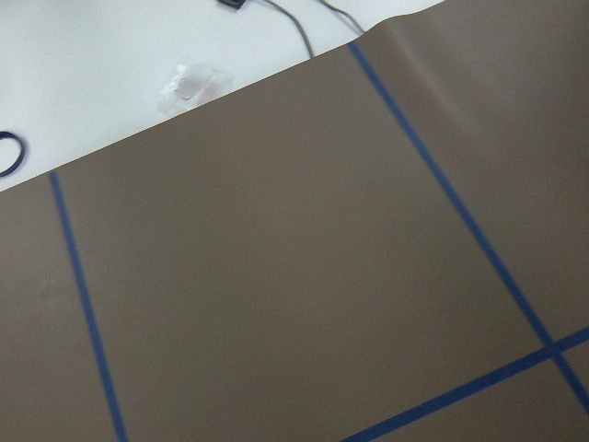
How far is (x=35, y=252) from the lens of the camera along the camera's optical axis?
484 millimetres

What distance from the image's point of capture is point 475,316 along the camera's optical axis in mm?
407

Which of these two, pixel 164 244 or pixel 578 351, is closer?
pixel 578 351

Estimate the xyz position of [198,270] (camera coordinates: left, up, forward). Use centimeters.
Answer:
(10.2, -5.1, 45.4)

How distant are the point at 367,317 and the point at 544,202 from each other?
217 millimetres

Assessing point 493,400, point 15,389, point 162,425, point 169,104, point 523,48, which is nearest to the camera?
point 493,400

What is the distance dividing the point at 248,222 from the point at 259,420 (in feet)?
0.649

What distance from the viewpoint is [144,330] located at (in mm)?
440

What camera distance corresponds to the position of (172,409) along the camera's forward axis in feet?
1.347

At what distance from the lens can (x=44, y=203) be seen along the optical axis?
0.503 metres

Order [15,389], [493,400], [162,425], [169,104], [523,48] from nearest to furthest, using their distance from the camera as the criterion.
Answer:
[493,400] < [162,425] < [15,389] < [523,48] < [169,104]

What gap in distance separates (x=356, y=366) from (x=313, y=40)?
495 mm

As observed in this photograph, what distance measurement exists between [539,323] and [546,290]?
33mm

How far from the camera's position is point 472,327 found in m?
0.404

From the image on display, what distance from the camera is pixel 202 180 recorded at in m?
0.490

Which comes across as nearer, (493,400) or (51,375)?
(493,400)

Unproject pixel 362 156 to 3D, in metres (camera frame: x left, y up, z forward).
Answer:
(-0.075, 0.074, 0.477)

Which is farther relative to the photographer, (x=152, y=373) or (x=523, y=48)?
(x=523, y=48)

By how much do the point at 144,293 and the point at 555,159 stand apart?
17.95 inches

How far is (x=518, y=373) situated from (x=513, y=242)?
12.4 centimetres

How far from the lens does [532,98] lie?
47.6 cm

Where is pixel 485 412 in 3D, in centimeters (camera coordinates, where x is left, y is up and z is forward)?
(-17.0, -16.9, 37.9)

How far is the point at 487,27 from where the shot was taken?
0.515m
